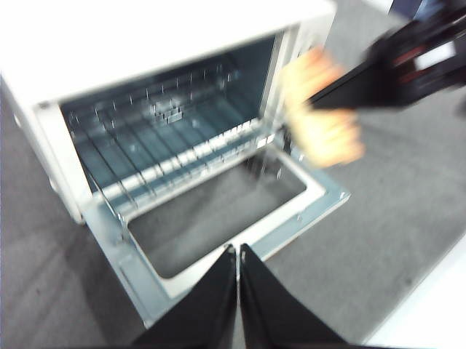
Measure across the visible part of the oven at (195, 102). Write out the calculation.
Real span ≈ 26.9 cm
Endpoints: (152, 22), (276, 251)
Span in pixels = sqrt((276 - 152)^2 + (251 - 22)^2) = 260 px
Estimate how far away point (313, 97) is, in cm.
25.1
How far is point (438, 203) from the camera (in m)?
0.50
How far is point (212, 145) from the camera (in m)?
0.44
